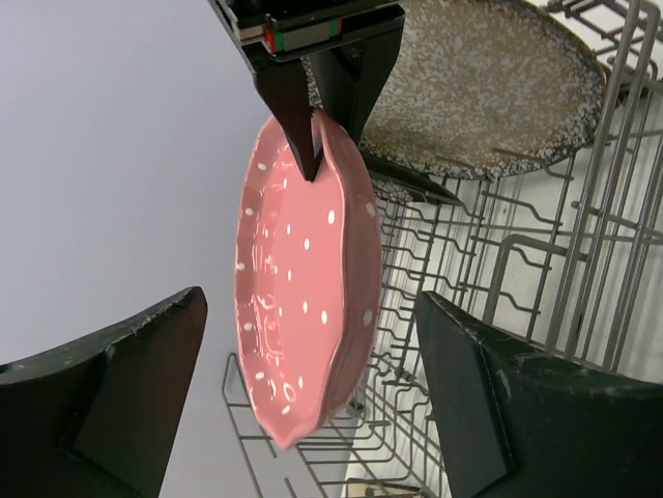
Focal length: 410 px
If the end effector travels 1 inch straight along where it's pointed, does it stop short of the pink dotted plate at (307,275)?
A. No B. Yes
B
If the end effector travels 7 inches straight along where it's pointed, does it stop short of the rack at (581,215)?
A. Yes B. No
B
Which way, and how far, should the hand shift sideways to be centered on the rack at (581,215)?
A. 6.3 inches to the right B. 6.3 inches to the left
A
Estimate the left/right move needed to align the gripper with the pink dotted plate at (307,275).
0.2 inches to the left
